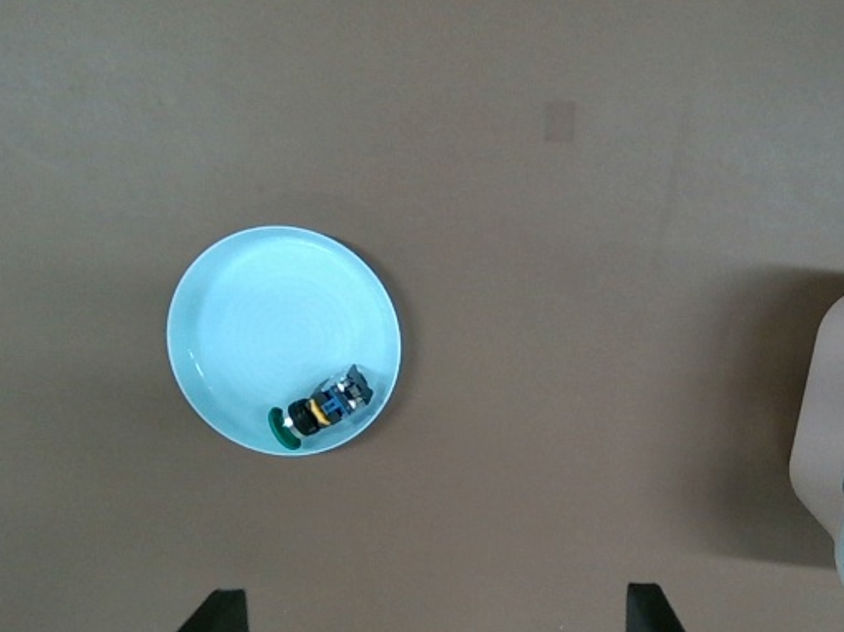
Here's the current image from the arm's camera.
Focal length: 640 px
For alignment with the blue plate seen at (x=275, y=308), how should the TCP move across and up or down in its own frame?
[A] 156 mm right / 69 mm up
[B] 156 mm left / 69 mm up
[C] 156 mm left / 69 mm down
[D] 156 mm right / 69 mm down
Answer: [B] 156 mm left / 69 mm up
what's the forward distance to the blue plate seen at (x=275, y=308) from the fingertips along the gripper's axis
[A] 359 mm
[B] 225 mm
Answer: [A] 359 mm
